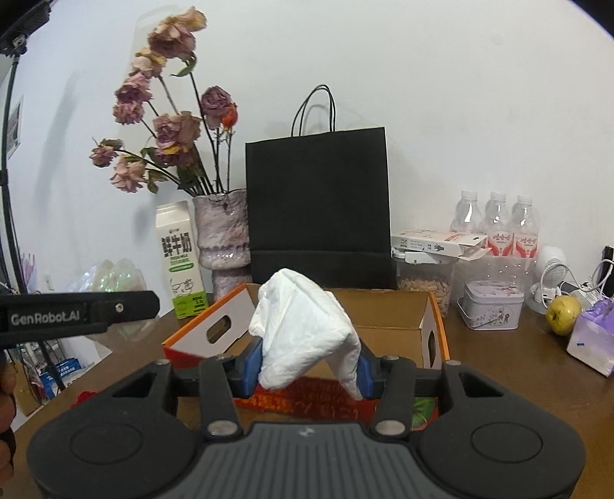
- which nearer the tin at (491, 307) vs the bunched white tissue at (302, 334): the bunched white tissue
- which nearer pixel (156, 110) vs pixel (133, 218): pixel (156, 110)
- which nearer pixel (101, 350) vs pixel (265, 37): pixel (265, 37)
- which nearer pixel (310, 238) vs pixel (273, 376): pixel (273, 376)
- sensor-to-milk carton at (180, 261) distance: 51.5 cm
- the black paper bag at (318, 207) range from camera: 45.4 cm
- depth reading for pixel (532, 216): 40.8 cm
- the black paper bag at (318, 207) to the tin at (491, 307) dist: 33.0 cm
